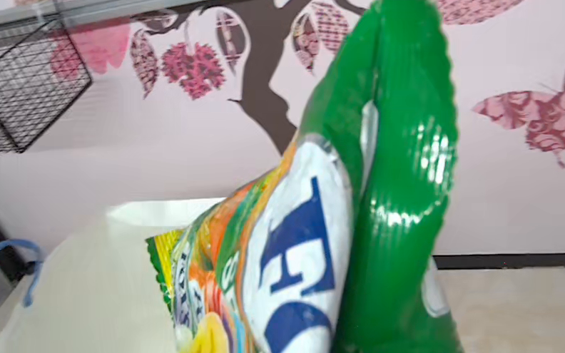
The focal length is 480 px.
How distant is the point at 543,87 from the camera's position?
0.550 meters

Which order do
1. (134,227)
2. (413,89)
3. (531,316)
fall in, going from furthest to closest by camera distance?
(531,316)
(134,227)
(413,89)

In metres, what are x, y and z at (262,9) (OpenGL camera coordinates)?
(-0.024, 0.188, -0.568)

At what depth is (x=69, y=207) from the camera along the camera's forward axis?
0.846m

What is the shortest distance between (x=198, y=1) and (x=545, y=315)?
1.753 ft

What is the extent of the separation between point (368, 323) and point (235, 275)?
0.036 meters

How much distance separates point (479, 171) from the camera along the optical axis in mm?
634

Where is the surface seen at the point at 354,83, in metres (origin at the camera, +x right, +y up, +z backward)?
(0.014, 0.017, -0.090)

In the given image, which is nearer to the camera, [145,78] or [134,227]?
[134,227]

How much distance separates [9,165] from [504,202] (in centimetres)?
77.0

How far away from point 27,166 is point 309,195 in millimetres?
833

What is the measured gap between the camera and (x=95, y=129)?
73.2 centimetres

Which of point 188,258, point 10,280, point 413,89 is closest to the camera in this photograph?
point 413,89

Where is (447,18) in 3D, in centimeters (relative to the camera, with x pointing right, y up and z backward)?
(18.7, 16.8, -52.7)

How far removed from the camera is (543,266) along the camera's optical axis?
647mm

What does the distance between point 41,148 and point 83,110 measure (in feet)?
0.394

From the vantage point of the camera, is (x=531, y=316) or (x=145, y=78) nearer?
(x=531, y=316)

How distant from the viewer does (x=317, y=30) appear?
0.569m

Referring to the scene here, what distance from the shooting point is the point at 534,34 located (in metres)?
0.517

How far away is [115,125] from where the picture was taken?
71.9 centimetres

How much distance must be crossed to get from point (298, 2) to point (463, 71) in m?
0.211

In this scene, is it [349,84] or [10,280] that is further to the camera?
[10,280]

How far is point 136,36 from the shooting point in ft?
2.045
